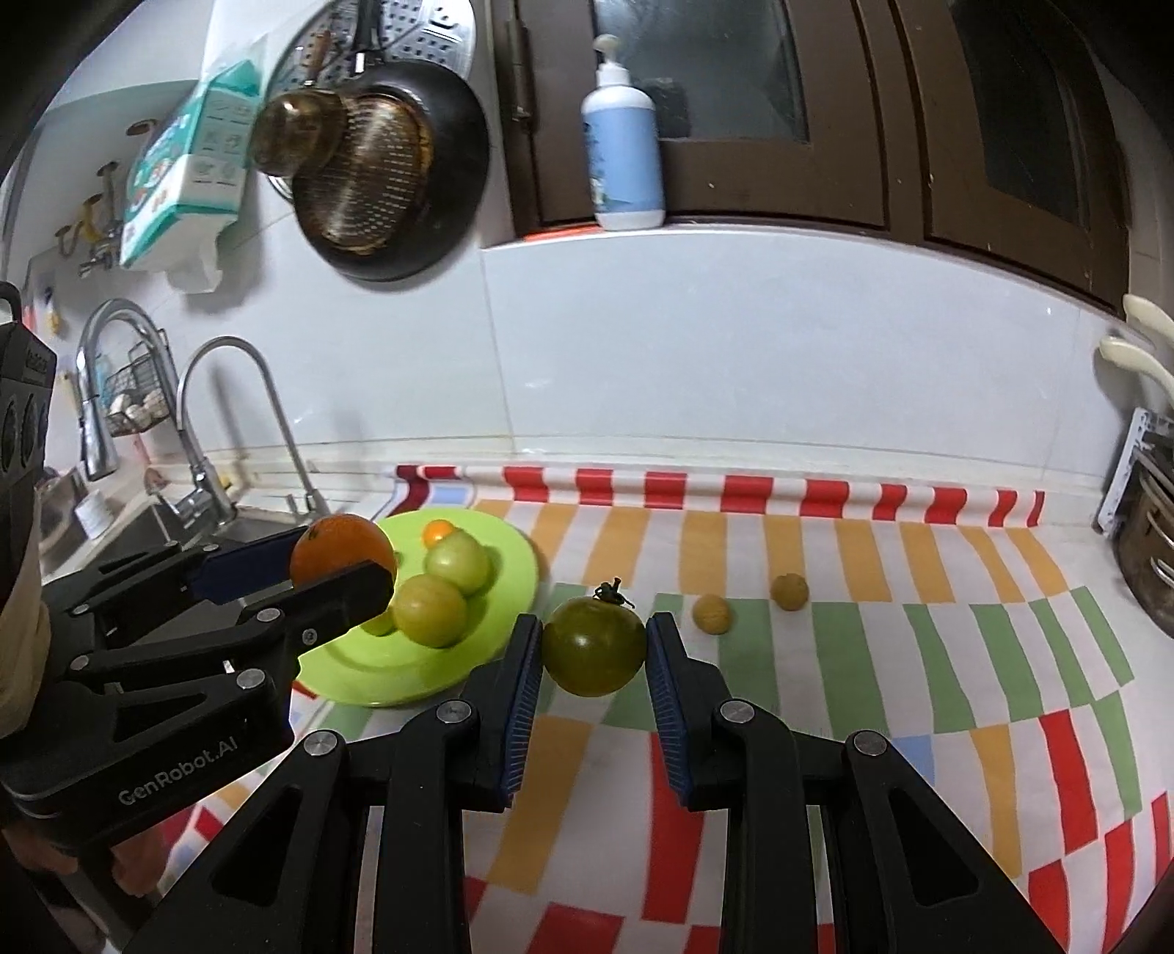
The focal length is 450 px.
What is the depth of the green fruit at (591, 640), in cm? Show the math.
Actual size ≈ 2.6 cm
Edge pixels: (571, 600), (616, 690)
Apparent size = √((616 − 571)² + (690 − 600)²) = 101 px
Distance from the camera = focal length × actual size ÷ apparent size = 450 × 2.6 ÷ 101 = 11.6 cm
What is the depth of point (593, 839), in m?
0.181
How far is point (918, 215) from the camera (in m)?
0.276
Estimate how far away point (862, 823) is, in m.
0.044
